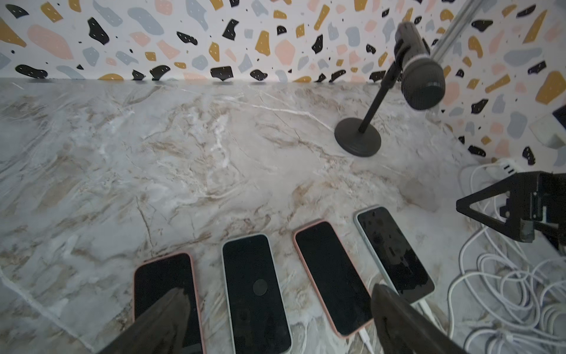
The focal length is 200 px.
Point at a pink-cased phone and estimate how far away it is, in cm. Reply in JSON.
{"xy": [309, 225], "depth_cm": 33.4}
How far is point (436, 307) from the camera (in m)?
0.310
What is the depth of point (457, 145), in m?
0.536
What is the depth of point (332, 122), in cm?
50.1
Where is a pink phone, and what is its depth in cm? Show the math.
Pixel: (342, 293)
Edges: (314, 287), (355, 269)
Size in pixels = √((355 - 314)² + (287 - 269)²) = 45 px
True size ≈ 7.1 cm
Distance from the camera = focal length × true size / size in pixels = 200 × 7.1 / 45 = 31.6 cm
